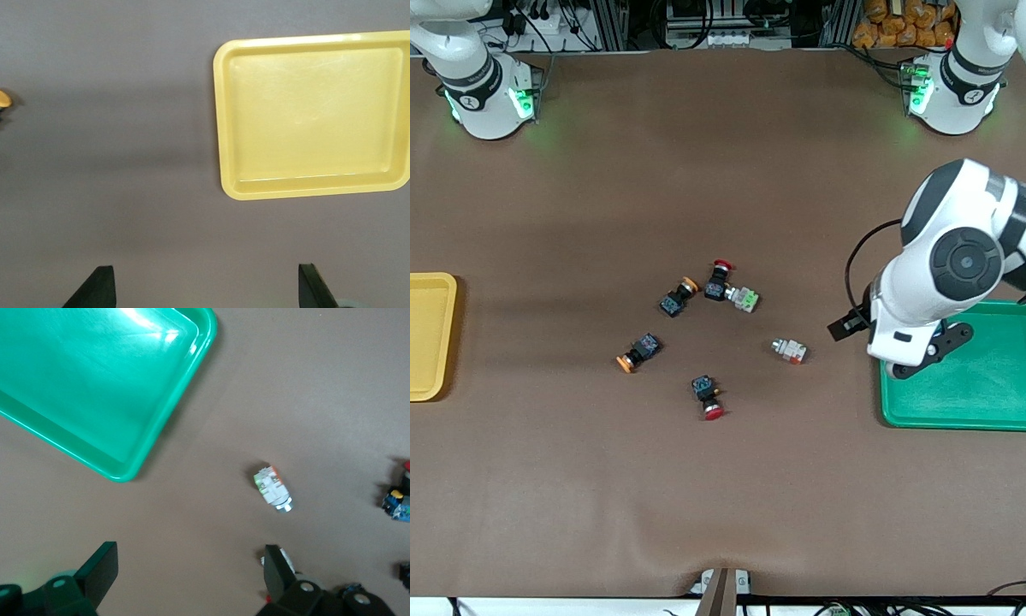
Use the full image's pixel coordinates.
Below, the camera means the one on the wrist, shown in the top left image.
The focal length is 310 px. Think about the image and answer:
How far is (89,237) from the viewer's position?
60.9 cm

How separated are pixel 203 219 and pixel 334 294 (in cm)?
32.6

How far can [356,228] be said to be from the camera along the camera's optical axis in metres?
0.580

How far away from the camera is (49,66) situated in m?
0.514

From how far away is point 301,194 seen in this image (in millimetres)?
536

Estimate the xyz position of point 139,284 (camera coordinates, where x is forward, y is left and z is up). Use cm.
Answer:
(63.9, 13.1, -26.3)

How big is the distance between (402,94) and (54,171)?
614 mm

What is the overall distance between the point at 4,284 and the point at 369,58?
805 mm

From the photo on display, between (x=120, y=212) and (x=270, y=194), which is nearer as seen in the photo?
(x=270, y=194)

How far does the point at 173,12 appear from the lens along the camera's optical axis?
479 mm

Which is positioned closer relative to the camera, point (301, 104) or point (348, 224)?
point (301, 104)

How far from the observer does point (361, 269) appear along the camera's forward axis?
60.9 centimetres

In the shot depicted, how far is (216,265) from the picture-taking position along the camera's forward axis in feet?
2.028

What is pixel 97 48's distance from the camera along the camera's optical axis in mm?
501

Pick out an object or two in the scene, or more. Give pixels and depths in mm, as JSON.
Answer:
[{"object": "yellow tray", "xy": [319, 114], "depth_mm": 518}]

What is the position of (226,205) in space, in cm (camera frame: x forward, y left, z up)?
(57.6, -4.0, -9.4)

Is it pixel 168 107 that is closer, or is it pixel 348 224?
pixel 168 107

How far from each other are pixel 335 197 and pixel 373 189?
6.7 cm
